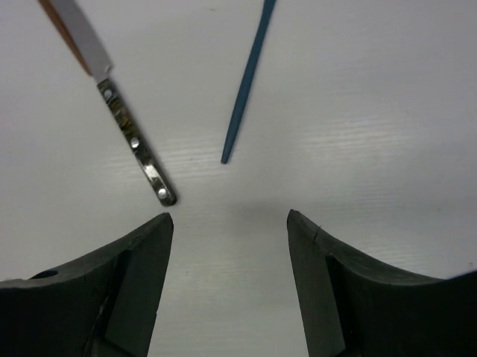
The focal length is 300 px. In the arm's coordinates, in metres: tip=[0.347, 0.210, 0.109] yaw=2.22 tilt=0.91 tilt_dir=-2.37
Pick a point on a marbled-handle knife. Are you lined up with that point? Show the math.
Marbled-handle knife: at (67, 16)
Where the gripper would land, going straight down: (250, 207)
Gap right in the image ≈ -0.149 m
Gap up in the image ≈ 0.158 m
Image right, in the arm's axes = (cos(yaw), sin(yaw)) = (cos(2.22), sin(2.22)) = (-0.605, 0.797)
Image up, in the arm's axes = (-sin(yaw), cos(yaw)) = (-0.797, -0.605)
Move = gap right · image right + gap up · image up = -0.149 · (-0.605, 0.797) + 0.158 · (-0.797, -0.605) = (-0.036, -0.214) m
New position = tip + move = (0.347, 0.210) + (-0.036, -0.214) = (0.311, -0.004) m
Distance to move = √((-0.036)² + (-0.214)²) = 0.217 m
Lined up (within 0.02 m)? 0.217 ≥ 0.02, so no
